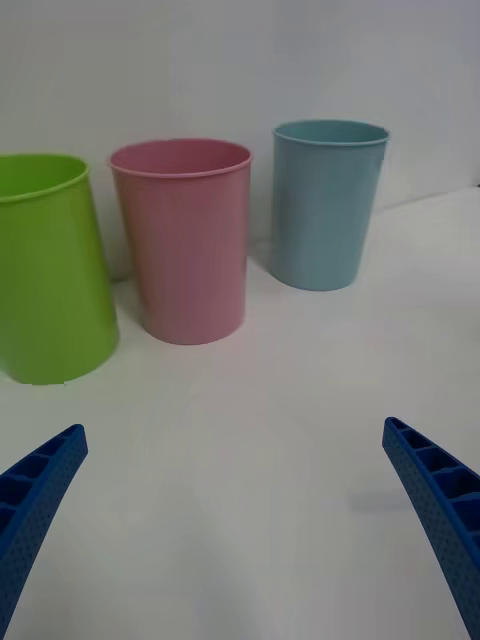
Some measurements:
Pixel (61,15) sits 17.3 inches from the camera.
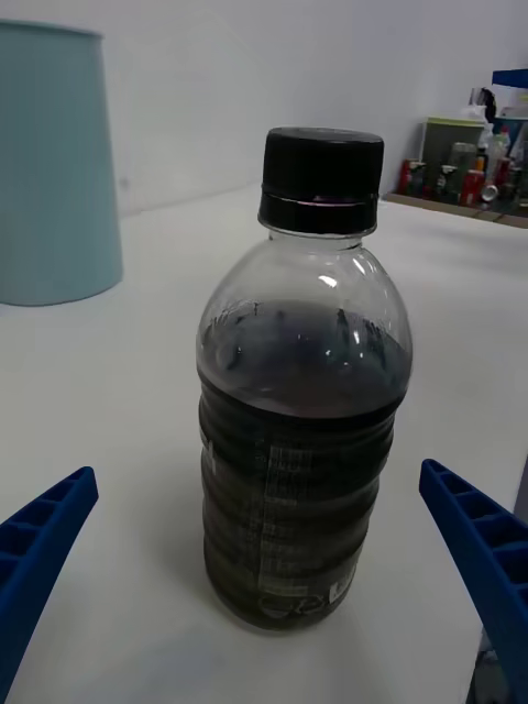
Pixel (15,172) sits 13.8 inches from the camera.
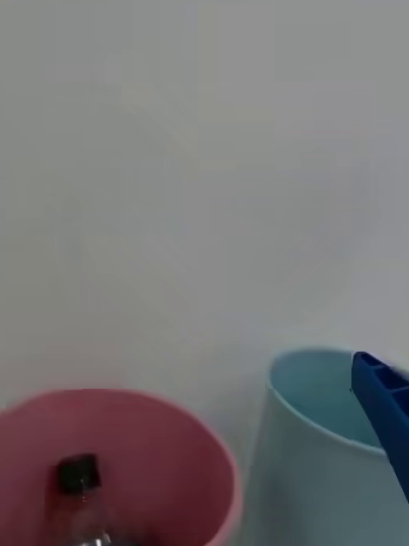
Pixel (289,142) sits 18.0 inches from the camera.
